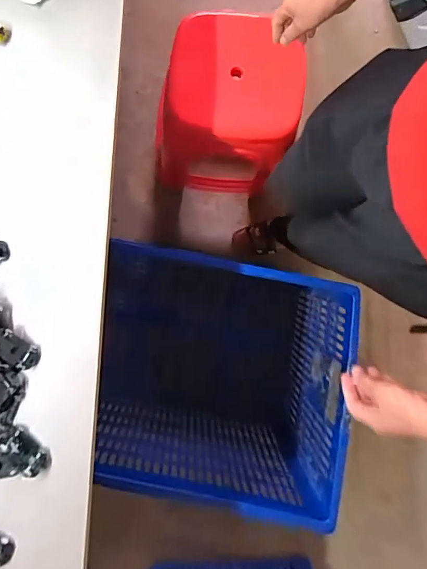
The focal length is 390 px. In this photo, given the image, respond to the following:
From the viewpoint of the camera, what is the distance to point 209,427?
1.222 meters

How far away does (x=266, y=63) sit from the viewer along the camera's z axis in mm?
751

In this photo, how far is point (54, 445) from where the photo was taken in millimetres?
580

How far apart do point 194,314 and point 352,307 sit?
0.535 metres

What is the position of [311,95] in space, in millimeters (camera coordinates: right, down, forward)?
(417, -828, 1541)

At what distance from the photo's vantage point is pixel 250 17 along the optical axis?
72.8cm

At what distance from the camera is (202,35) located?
738 mm

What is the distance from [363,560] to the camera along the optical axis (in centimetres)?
144.9

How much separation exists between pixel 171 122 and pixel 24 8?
369mm

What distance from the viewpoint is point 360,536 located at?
4.813 feet

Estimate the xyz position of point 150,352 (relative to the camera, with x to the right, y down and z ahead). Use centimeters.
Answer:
(-19.3, 15.3, 126.1)

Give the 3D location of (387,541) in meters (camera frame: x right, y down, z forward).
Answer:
(0.485, 0.662, 1.473)

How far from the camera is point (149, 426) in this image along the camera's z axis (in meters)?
1.175

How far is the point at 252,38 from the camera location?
742mm

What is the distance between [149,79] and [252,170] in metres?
0.543
